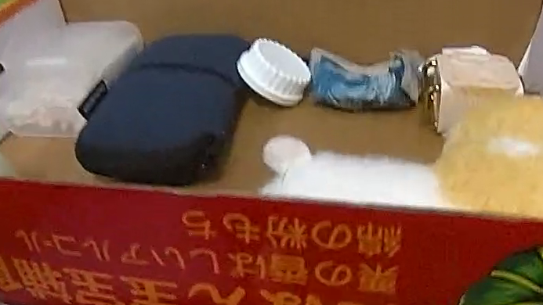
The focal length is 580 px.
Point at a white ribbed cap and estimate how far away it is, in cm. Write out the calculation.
Position in the image: (274, 69)
Edge pixels: (244, 51), (305, 94)
Apparent size = √((305 − 244)² + (94 − 51)²) = 75 px
Real size ≈ 4.1 cm
Depth = focal length × real size / apparent size = 580 × 4.1 / 75 = 31.7 cm
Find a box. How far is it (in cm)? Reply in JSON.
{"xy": [164, 265], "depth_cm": 17.1}
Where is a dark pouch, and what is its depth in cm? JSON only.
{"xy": [157, 116], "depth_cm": 26.7}
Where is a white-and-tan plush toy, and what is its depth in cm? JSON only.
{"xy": [470, 163], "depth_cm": 17.7}
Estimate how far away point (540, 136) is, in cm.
18.4
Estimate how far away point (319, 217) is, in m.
0.144
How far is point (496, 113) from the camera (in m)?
0.201
